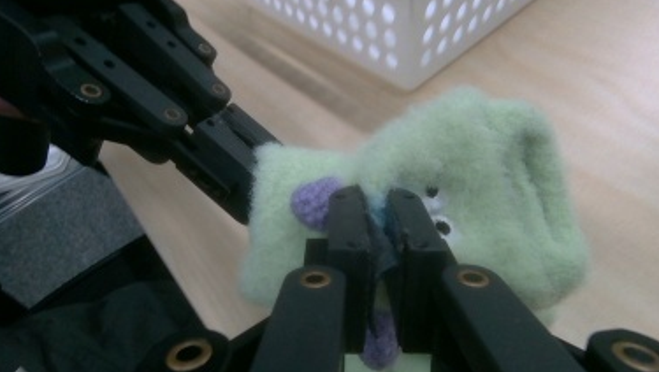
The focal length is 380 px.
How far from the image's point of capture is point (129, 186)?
23.8 centimetres

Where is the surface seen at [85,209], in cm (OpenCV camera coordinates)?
(-69.3, 6.8, 108.6)

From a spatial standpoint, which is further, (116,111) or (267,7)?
(267,7)

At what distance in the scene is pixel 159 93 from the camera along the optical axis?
0.126 metres

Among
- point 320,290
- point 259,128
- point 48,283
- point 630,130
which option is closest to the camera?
point 320,290

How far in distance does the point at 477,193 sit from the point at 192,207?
16.9 cm

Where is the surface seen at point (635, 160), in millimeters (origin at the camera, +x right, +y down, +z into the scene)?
(157, -13, 193)

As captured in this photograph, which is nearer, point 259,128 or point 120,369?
point 259,128

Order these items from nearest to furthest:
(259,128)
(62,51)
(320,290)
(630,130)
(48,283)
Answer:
1. (320,290)
2. (62,51)
3. (259,128)
4. (630,130)
5. (48,283)

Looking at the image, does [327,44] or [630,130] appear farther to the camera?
[327,44]

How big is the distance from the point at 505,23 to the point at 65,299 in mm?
477

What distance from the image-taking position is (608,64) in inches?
9.28

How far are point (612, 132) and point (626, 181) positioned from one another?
0.033 meters

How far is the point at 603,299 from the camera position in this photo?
156mm

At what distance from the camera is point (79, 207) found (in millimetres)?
1096

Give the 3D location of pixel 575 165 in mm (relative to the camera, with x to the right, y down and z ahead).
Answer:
(128, -11, 196)

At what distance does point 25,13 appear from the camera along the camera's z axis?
4.43 inches

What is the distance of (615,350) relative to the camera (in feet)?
0.171

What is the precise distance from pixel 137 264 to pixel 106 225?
79.0 cm

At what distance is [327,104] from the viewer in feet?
0.828

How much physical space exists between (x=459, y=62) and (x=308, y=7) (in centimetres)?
11.0

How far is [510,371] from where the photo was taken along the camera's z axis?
0.048 meters

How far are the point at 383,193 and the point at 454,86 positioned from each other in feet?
0.549
